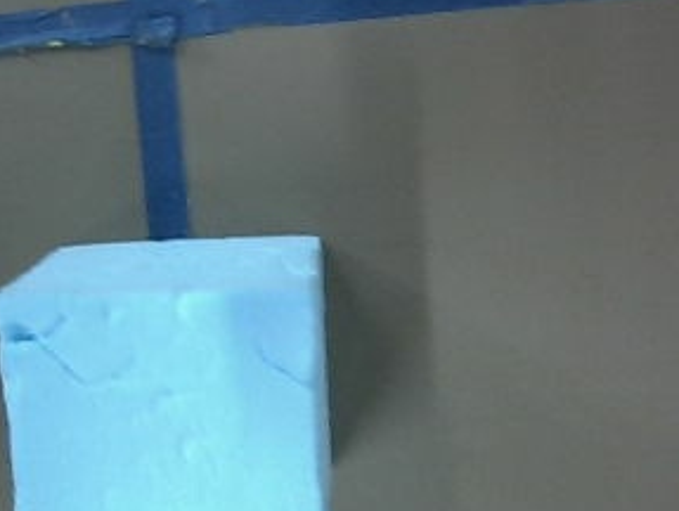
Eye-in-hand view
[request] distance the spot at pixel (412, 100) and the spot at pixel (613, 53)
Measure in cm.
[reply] 4.4
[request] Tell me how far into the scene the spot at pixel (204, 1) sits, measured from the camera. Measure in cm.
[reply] 24.2
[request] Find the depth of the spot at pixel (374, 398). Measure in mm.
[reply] 258
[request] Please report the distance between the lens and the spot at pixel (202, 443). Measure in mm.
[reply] 205
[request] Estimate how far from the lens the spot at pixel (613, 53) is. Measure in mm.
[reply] 242
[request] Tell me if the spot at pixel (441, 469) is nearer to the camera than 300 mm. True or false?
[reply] true
